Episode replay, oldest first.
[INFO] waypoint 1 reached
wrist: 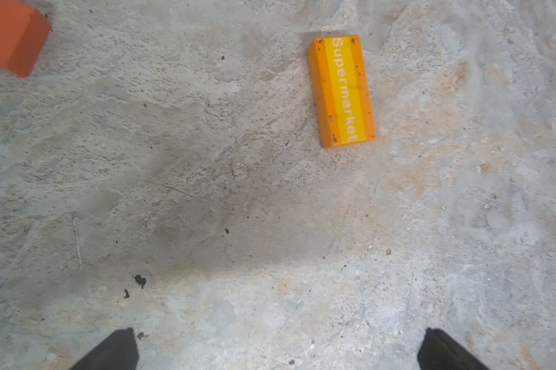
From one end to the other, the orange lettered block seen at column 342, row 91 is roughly 0.058 m.
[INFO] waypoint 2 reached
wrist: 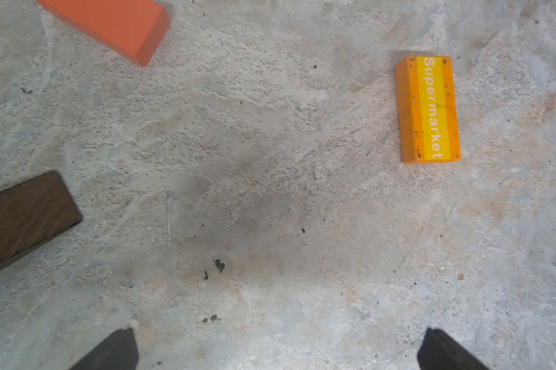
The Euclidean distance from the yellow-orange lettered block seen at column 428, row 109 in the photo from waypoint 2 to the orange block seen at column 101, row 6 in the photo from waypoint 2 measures 0.185 m.
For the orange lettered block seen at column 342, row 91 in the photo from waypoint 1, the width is 0.032 m.
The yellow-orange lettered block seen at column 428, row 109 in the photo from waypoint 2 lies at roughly 0.174 m from the camera.
